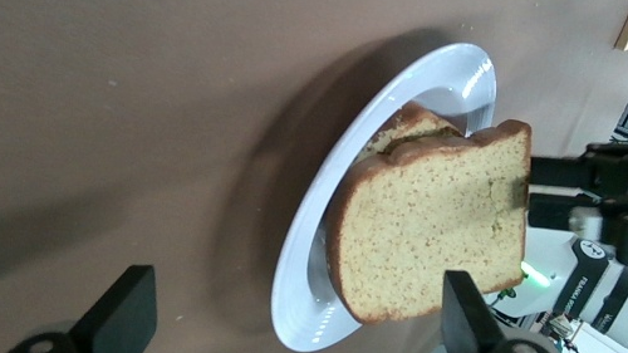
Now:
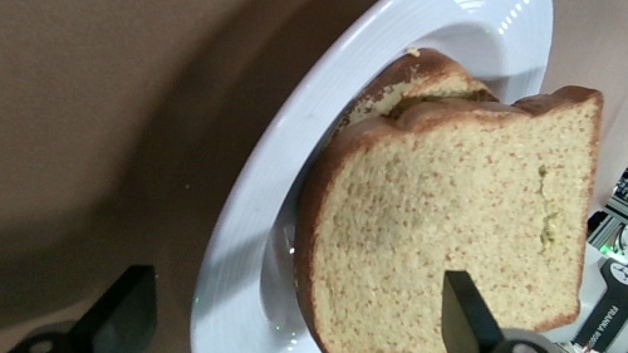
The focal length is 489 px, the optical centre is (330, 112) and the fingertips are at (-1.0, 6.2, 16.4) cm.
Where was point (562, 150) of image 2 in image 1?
[503, 167]
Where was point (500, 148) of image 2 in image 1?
[459, 170]
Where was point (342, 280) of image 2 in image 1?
[358, 263]
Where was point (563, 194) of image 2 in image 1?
[506, 196]
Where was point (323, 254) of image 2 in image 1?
[345, 247]
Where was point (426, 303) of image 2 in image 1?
[414, 275]
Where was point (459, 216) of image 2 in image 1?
[433, 217]
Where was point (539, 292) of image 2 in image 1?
[493, 264]
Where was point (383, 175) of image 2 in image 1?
[382, 194]
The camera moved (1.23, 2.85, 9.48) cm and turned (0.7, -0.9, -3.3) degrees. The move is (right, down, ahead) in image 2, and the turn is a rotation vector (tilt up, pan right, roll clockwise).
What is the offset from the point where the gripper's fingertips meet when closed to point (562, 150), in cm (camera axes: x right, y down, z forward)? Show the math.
In image 1: (503, 167)
Lens distortion: small
Without the rotation = (503, 167) rotated by (-0.7, 0.9, 3.3) degrees = (508, 184)
Parallax in x = 508 - 562 = -54 px
Pixels from centre = 508 - 330 = 178 px
Depth = (focal length * move right - pixels from centre * move ahead) / parallax = (489 * 1.23 - 178 * 9.48) / (-54) = (601.47 - 1687.44) / (-54) = -1085.97 / (-54) = 20.1 cm
Right of the camera = (x - centre x) * depth / focal length = (562 - 330) * 20.1 / 489 = 9.5 cm
Down from the camera = (y - centre y) * depth / focal length = (150 - 112) * 20.1 / 489 = 1.6 cm
From the fingertips = (right, down, depth) - fingertips = (9.5, 1.6, 20.1) - (-1.0, 6.2, 16.4) = (10.5, -4.6, 3.7) cm
Would the fingertips close on that exact spot? no
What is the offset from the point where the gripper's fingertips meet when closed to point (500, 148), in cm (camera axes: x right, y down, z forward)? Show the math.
In image 1: (459, 170)
Lens distortion: small
Without the rotation = (459, 170) rotated by (-0.7, 0.9, 3.3) degrees = (464, 184)
Parallax in x = 464 - 500 = -36 px
Pixels from centre = 464 - 330 = 134 px
Depth = (focal length * move right - pixels from centre * move ahead) / parallax = (489 * 1.23 - 134 * 9.48) / (-36) = (601.47 - 1270.32) / (-36) = -668.85 / (-36) = 18.6 cm
Right of the camera = (x - centre x) * depth / focal length = (500 - 330) * 18.6 / 489 = 6.5 cm
Down from the camera = (y - centre y) * depth / focal length = (148 - 112) * 18.6 / 489 = 1.4 cm
From the fingertips = (right, down, depth) - fingertips = (6.5, 1.4, 18.6) - (-1.0, 6.2, 16.4) = (7.5, -4.8, 2.2) cm
Would the fingertips close on that exact spot? no
